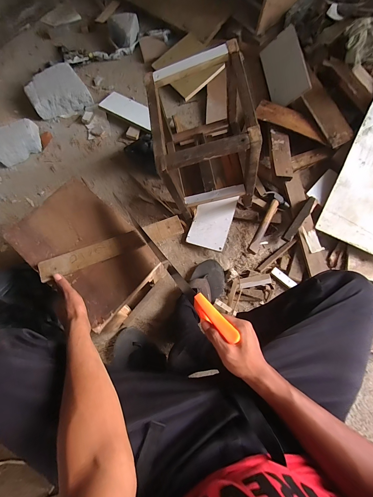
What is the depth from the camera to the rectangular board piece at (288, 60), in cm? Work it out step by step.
Edge pixels: (277, 35), (294, 101)
Physical size across the line of sight: about 25.6 cm
Size in pixels = sqrt((294 - 277)^2 + (101 - 35)^2) = 68 px
Focal length: about 240 px
Depth = focal length * physical size / size in pixels = 240 * 25.6 / 68 = 90.4 cm
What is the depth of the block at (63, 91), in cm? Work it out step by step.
Edge pixels: (45, 68), (74, 115)
Physical size across the line of sight: about 21.0 cm
Size in pixels = sqrt((74 - 45)^2 + (115 - 68)^2) = 55 px
Depth = focal length * physical size / size in pixels = 240 * 21.0 / 55 = 91.6 cm
